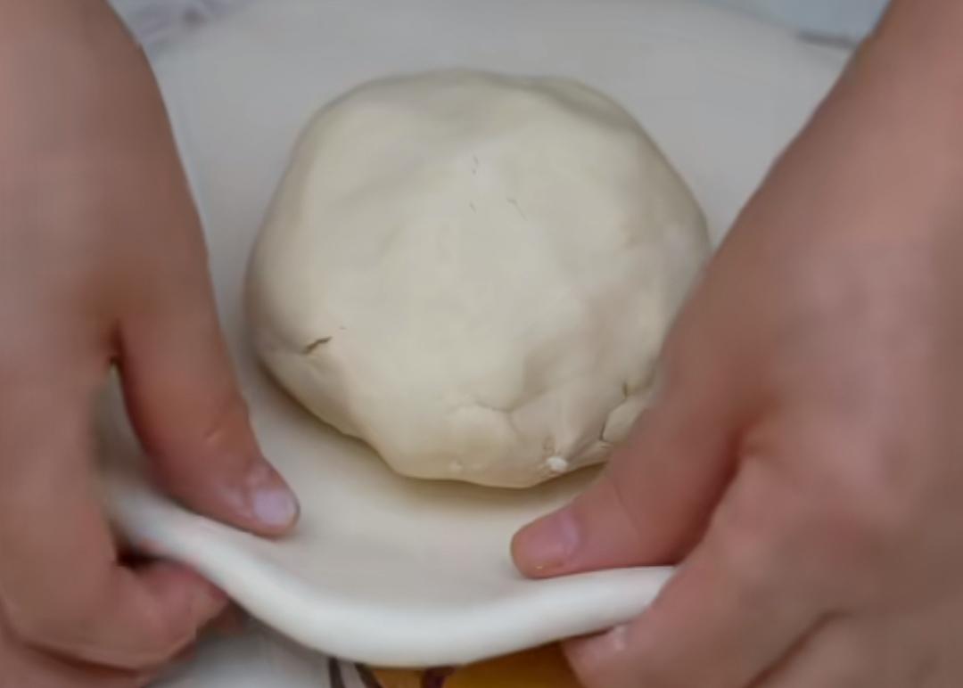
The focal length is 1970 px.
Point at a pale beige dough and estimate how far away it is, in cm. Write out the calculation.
Pixel: (474, 272)
Edge pixels: (248, 294), (706, 249)
Apparent size = sqrt((706 - 248)**2 + (294 - 249)**2) = 460 px
True size ~ 11.3 cm
Depth = focal length * true size / apparent size = 1970 * 11.3 / 460 = 48.4 cm
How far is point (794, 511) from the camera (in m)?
0.40
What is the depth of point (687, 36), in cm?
58.7
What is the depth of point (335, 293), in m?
0.48
